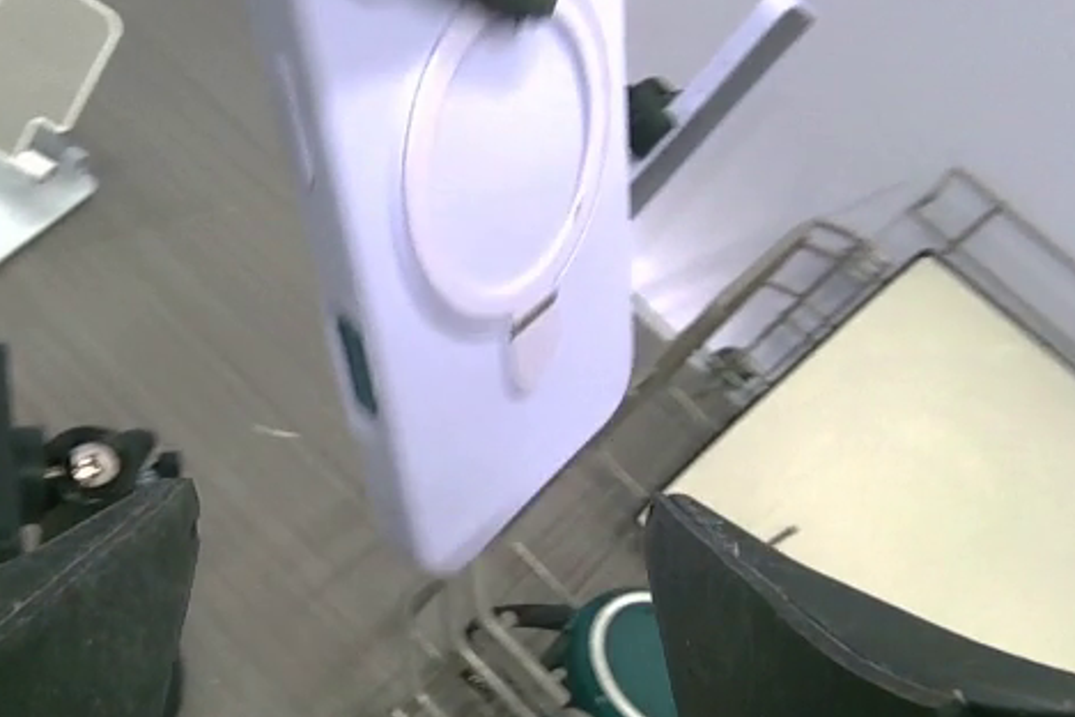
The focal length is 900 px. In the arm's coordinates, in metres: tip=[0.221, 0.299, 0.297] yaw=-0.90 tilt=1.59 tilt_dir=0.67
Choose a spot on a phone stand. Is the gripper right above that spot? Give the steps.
Phone stand: at (44, 37)
Going straight down, the gripper lands at: (416, 512)
Gap right in the picture ~ -0.146 m
Gap up in the picture ~ 0.357 m
Picture right, in the arm's axes = (cos(yaw), sin(yaw)) = (cos(-0.90), sin(-0.90)) = (0.622, -0.783)
Picture up, in the arm's axes = (-sin(yaw), cos(yaw)) = (0.783, 0.622)
Move = gap right * picture right + gap up * picture up = -0.146 * (0.622, -0.783) + 0.357 * (0.783, 0.622) = (0.189, 0.336) m
New position = tip + move = (0.221, 0.299) + (0.189, 0.336) = (0.410, 0.635) m
Length of the move = sqrt(0.189**2 + 0.336**2) = 0.386 m
Lined up (within 0.02 m)? 0.386 >= 0.02, so no
